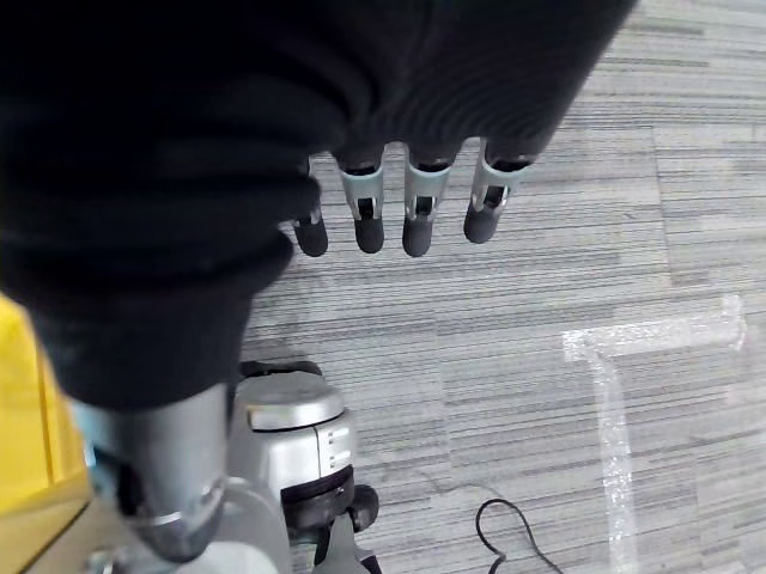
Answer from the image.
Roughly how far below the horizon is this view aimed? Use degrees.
79

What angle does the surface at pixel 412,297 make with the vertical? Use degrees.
90

